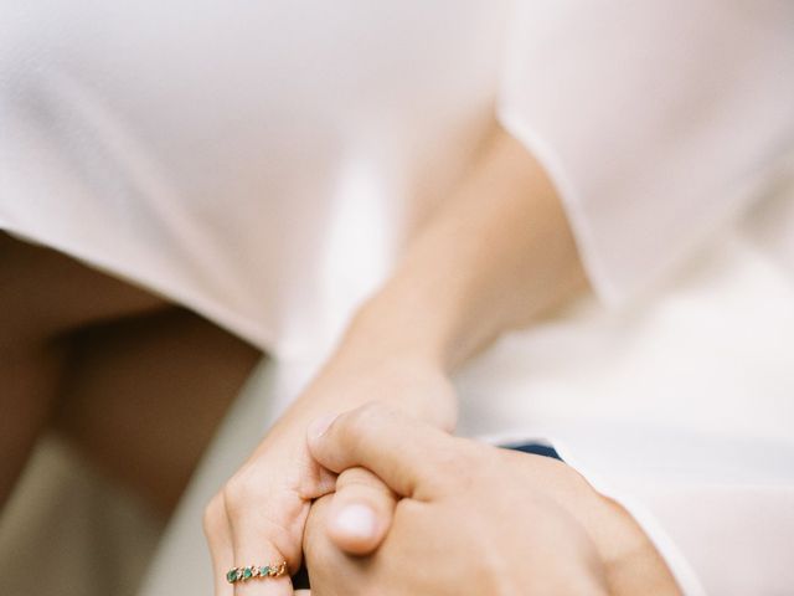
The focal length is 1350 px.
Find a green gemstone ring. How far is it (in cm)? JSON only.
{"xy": [256, 573], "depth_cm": 42.7}
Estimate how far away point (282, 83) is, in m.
0.499
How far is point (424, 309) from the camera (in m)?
0.504
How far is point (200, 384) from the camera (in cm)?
57.8
